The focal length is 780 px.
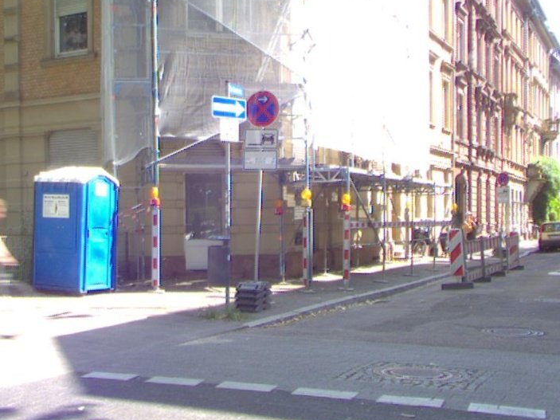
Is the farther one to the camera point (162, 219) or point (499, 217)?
point (499, 217)

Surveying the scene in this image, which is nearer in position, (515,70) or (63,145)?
(63,145)

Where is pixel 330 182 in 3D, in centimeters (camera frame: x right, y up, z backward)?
(119, 66, -1975)

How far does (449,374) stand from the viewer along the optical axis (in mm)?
7563

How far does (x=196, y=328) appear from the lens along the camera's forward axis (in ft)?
34.8

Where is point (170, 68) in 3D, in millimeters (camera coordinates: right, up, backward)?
(-2251, 2761, -15892)

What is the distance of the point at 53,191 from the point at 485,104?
32081 mm

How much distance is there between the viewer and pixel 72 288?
1368 centimetres

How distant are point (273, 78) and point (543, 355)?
9577 mm

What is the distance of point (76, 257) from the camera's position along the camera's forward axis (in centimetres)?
1371

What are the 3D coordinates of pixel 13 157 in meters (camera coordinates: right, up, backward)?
(-6.55, 1.27, -18.62)

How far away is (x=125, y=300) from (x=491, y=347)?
252 inches

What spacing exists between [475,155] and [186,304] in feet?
96.9

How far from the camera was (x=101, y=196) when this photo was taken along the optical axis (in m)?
14.1

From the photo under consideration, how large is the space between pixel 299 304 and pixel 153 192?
516 cm

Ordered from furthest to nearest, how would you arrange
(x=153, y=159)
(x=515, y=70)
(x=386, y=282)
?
(x=515, y=70) > (x=386, y=282) > (x=153, y=159)

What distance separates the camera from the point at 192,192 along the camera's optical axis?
715 inches

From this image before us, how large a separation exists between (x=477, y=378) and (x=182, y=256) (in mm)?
11051

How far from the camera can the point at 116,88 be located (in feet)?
48.5

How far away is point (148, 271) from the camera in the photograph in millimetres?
17366

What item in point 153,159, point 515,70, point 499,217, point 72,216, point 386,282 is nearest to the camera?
point 72,216

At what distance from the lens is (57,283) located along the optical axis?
13826mm

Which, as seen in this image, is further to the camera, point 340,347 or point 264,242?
point 264,242
